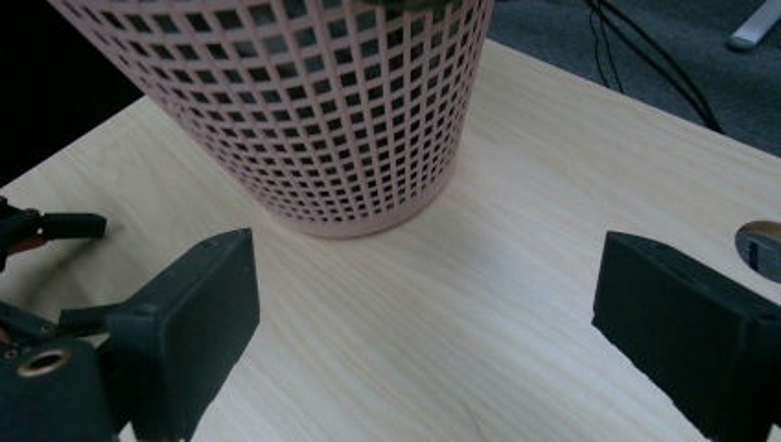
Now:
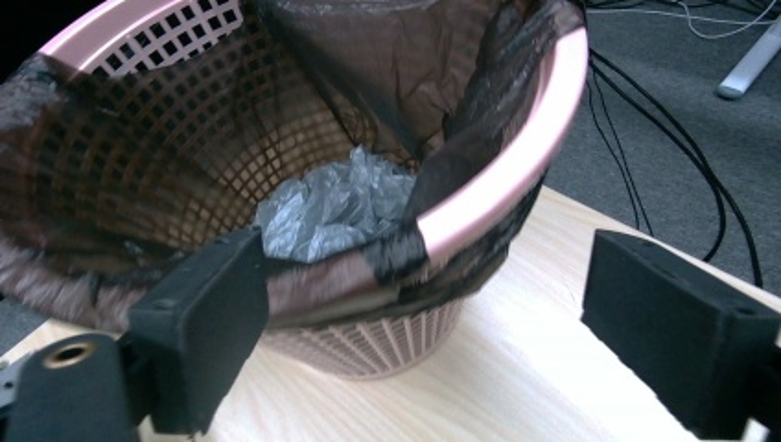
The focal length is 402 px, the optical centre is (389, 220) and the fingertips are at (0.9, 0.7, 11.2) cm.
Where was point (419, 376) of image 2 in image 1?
[403, 238]
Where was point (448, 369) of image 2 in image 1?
[435, 231]
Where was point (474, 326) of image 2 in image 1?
[463, 191]
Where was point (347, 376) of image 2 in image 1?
[322, 234]
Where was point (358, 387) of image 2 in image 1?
[333, 247]
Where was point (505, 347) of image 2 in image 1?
[496, 210]
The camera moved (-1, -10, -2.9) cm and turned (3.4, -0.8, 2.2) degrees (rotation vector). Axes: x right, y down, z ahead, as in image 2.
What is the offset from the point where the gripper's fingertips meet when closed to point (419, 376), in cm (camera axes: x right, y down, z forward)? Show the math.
Same point in image 1: (403, 238)
Lens distortion: small
With the camera's turn undone = (403, 238) rotated by (-3.4, 0.8, -2.2) degrees = (410, 261)
Shift in y = 261 - 376 = -115 px
Pixels from centre = 261 - 220 = 41 px
Depth = (focal length * move down - pixels from centre * move ahead) / shift = (402 * (-10) - 41 * (-2.9)) / (-115) = (-4020 - (-118.9)) / (-115) = -3901.1 / (-115) = 33.9 cm
Right of the camera = (x - centre x) * depth / focal length = (419 - 389) * 33.9 / 402 = 2.5 cm
Down from the camera = (y - centre y) * depth / focal length = (376 - 220) * 33.9 / 402 = 13.2 cm
Offset = (right, down, depth) - fingertips = (2.5, 13.2, 33.9) - (0.9, 0.7, 11.2) = (1.6, 12.5, 22.7) cm
If I closed now, would that point be between the fingertips? no
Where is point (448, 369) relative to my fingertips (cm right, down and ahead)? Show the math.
Same point in image 1: (435, 231)
Lens distortion: small
With the camera's turn undone = (435, 231) rotated by (-3.4, 0.8, -2.2) degrees = (442, 253)
Shift in y = 253 - 369 = -116 px
Pixels from centre = 253 - 220 = 33 px
Depth = (focal length * move down - pixels from centre * move ahead) / shift = (402 * (-10) - 33 * (-2.9)) / (-116) = (-4020 - (-95.7)) / (-116) = -3924.3 / (-116) = 33.8 cm
Right of the camera = (x - centre x) * depth / focal length = (448 - 389) * 33.8 / 402 = 5.0 cm
Down from the camera = (y - centre y) * depth / focal length = (369 - 220) * 33.8 / 402 = 12.5 cm
Offset = (right, down, depth) - fingertips = (5.0, 12.5, 33.8) - (0.9, 0.7, 11.2) = (4.1, 11.8, 22.6) cm
If I closed now, would that point be between the fingertips? no
